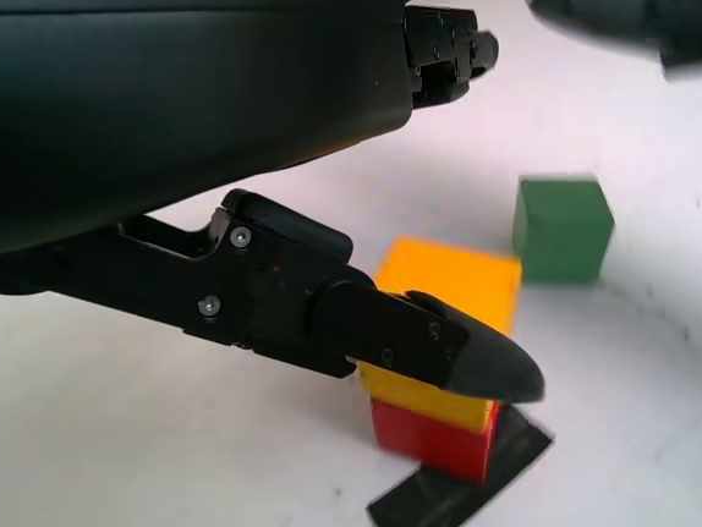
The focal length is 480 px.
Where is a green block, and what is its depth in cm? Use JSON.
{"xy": [563, 224], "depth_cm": 24.8}
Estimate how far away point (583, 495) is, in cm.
19.8
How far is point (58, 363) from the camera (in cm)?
25.9
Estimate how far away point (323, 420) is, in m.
0.235
